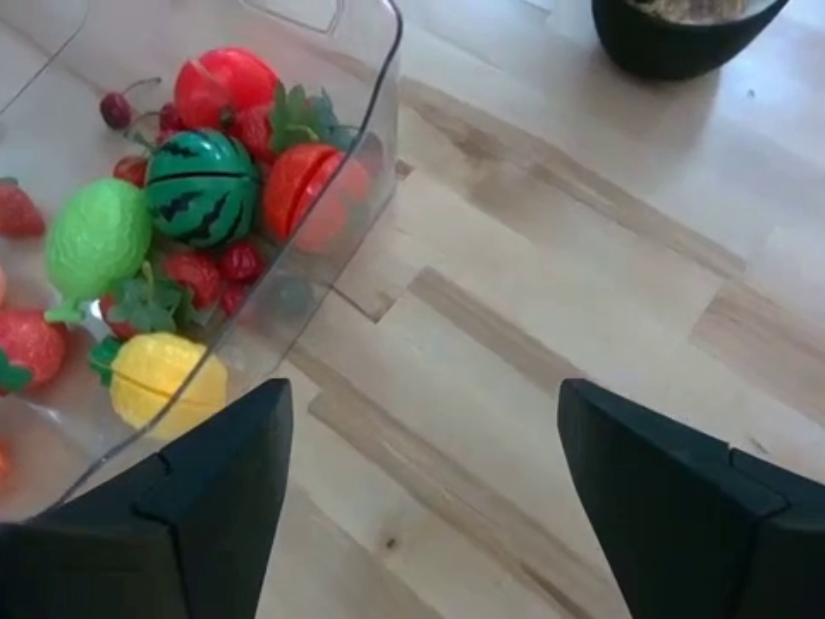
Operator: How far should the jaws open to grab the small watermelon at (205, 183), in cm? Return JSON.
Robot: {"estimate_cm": 5.8}
